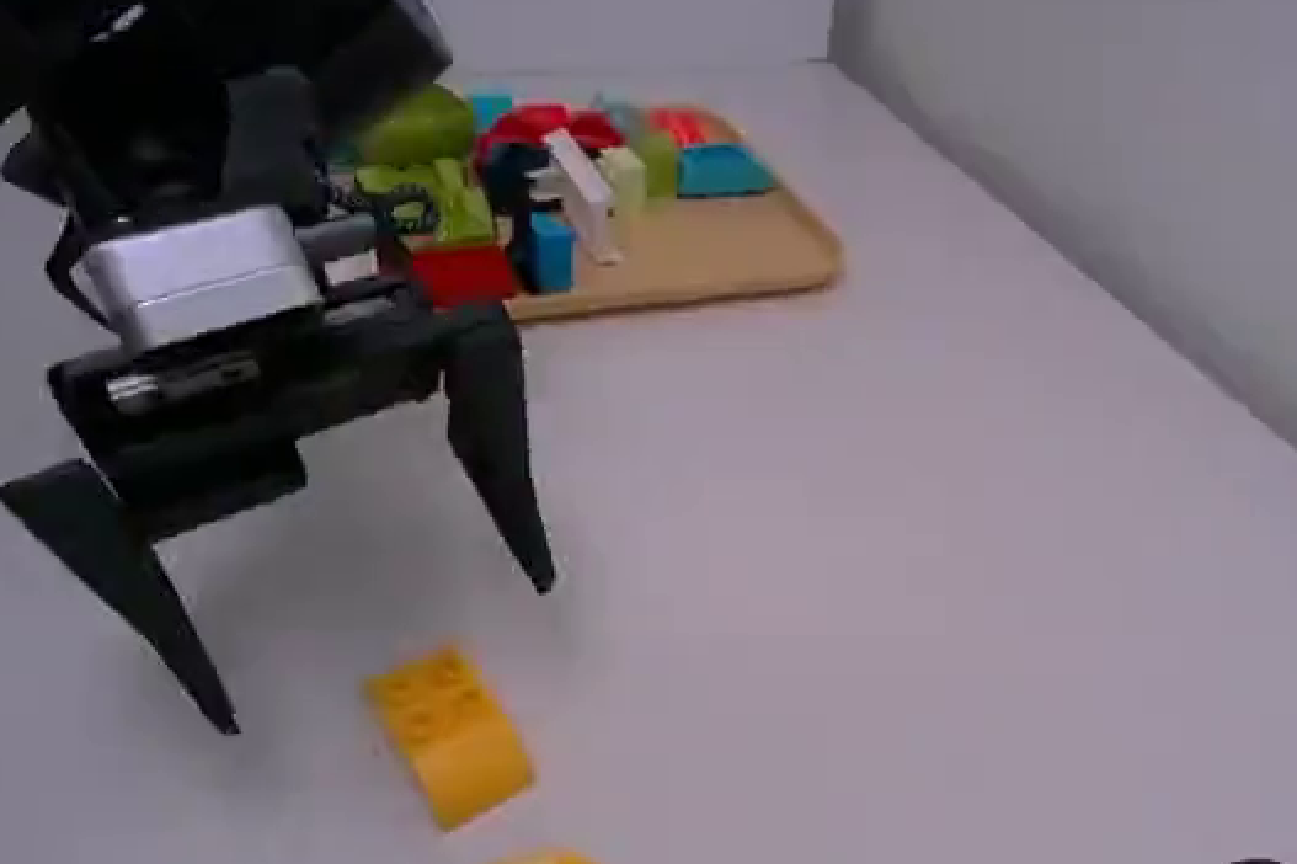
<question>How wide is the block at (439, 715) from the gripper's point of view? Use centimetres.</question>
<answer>About 3.1 cm.</answer>
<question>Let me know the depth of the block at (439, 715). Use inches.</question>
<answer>About 11.7 in.</answer>
